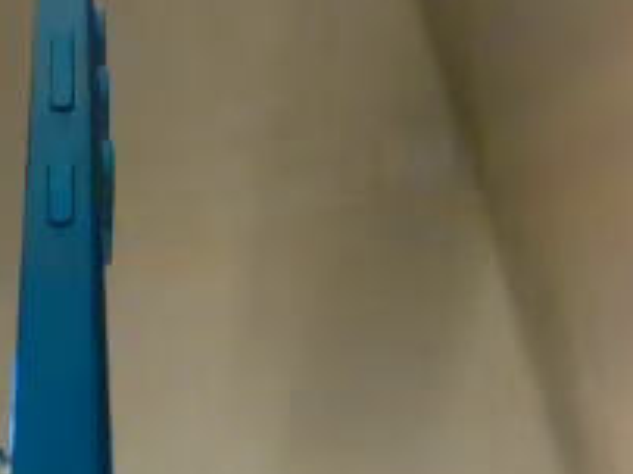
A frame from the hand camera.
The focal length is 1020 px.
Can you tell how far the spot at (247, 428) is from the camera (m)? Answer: 0.84 m
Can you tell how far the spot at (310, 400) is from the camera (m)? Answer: 0.84 m
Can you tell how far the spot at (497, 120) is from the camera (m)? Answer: 0.75 m
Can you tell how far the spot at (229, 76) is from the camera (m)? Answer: 0.84 m
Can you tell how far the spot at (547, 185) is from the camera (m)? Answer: 0.68 m
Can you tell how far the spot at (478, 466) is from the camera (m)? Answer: 0.85 m
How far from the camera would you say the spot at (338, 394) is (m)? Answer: 0.84 m
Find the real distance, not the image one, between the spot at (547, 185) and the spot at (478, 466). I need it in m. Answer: 0.27 m
